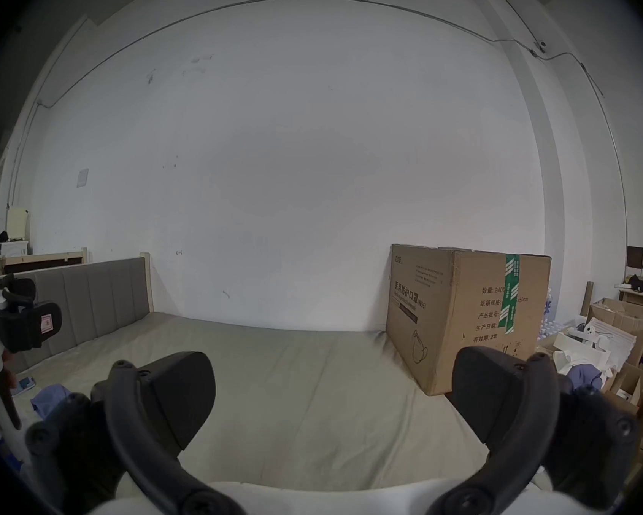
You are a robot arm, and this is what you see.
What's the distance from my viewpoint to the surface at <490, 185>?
It's roughly 1112 millimeters from the lens.
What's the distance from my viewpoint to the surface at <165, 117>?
It's roughly 1065 millimeters from the lens.
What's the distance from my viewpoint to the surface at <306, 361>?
It's roughly 832 millimeters from the lens.
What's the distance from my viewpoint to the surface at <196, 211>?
It's roughly 1134 millimeters from the lens.
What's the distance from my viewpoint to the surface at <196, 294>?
It's roughly 1173 millimeters from the lens.
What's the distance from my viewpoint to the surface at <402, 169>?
It's roughly 1115 millimeters from the lens.
